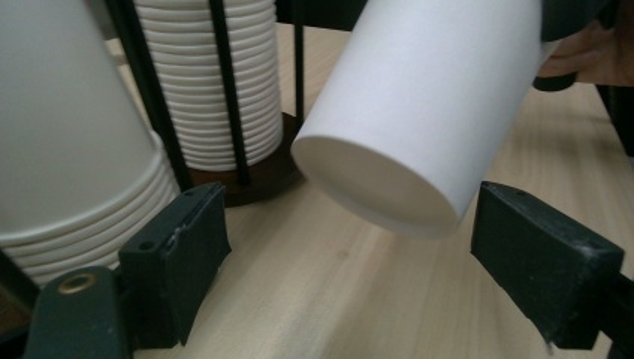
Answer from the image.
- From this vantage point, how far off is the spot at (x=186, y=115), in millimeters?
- The z-distance from the camera to the spot at (x=186, y=115) is 174 millimeters.
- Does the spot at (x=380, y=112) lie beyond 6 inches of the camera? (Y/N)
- N
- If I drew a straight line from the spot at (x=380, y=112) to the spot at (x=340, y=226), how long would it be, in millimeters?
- distance from the spot at (x=380, y=112) to the spot at (x=340, y=226) is roughly 109 millimeters
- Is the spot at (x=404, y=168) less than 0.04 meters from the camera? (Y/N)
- N
